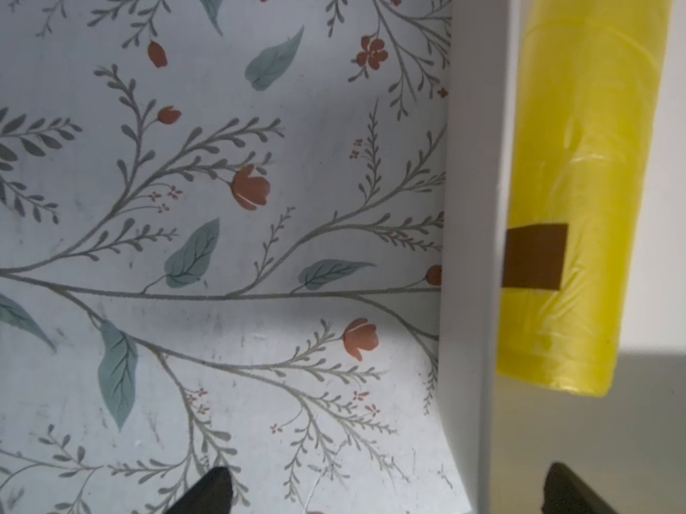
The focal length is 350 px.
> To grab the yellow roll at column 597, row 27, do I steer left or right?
right
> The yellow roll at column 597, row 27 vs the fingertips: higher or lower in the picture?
higher
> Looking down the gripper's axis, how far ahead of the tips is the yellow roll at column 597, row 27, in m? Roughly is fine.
0.07 metres
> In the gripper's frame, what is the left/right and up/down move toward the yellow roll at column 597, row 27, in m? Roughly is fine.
right: 0.07 metres / up: 0.11 metres
